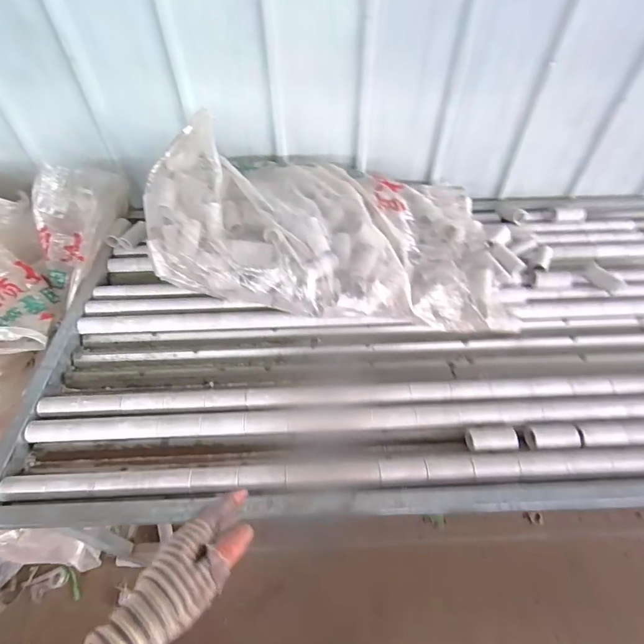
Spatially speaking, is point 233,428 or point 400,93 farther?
point 400,93

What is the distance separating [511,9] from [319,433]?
0.961 m

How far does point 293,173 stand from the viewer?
3.072 feet

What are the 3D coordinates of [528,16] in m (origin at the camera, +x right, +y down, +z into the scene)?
(0.439, -0.650, 0.815)

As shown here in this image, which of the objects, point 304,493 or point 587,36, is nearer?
point 304,493

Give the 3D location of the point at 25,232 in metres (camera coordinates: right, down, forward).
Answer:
(-0.782, -0.237, 1.008)

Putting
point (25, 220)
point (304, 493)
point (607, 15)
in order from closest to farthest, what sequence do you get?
point (304, 493) < point (607, 15) < point (25, 220)

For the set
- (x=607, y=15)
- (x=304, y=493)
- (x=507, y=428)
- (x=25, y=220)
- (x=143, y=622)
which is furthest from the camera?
(x=25, y=220)

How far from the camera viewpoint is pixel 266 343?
2.889ft

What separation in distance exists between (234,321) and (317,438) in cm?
33.7

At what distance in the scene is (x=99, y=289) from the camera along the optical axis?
3.065 ft

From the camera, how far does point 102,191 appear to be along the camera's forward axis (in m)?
0.957

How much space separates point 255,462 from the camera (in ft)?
2.272

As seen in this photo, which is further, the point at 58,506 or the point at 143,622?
the point at 58,506

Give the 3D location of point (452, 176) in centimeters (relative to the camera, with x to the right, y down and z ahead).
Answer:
(37.7, -42.0, 110.8)

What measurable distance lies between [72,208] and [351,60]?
0.780m

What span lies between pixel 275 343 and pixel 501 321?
503 millimetres

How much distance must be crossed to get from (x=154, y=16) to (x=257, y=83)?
23.9 cm

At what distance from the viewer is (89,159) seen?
3.311ft

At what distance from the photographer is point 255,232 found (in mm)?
862

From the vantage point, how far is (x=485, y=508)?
0.626 meters

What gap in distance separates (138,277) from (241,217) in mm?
334

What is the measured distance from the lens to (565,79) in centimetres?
91.3
